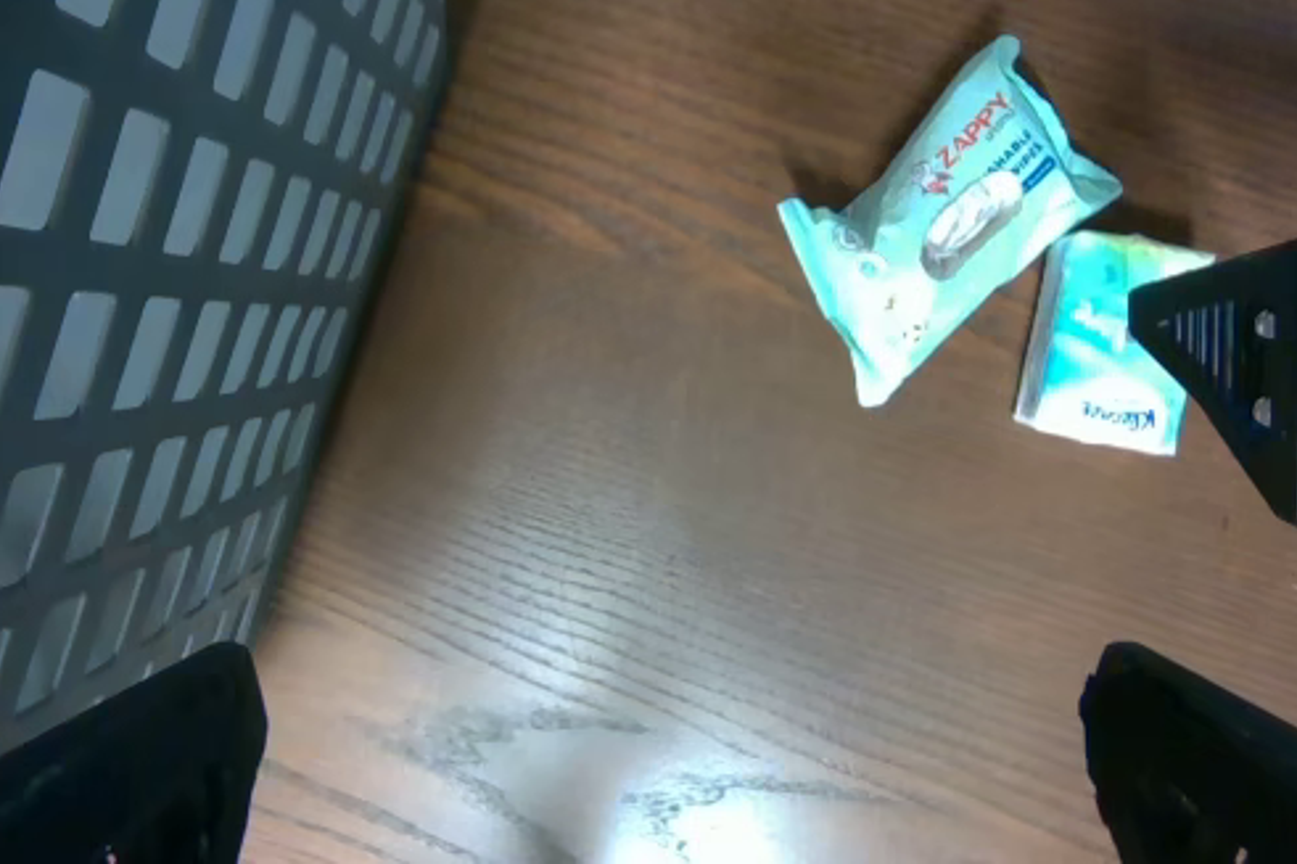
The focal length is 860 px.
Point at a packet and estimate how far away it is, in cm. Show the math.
Pixel: (983, 191)
Endpoints: (822, 311), (1064, 127)
Size in the image = √((1064 - 822)² + (311 - 127)²) = 304 px
Physical size ≈ 10.8 cm
Depth = focal length × physical size / size in the image = 860 × 10.8 / 304 = 30.6 cm
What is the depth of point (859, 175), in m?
0.339
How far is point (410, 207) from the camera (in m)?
0.353
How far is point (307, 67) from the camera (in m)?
0.220
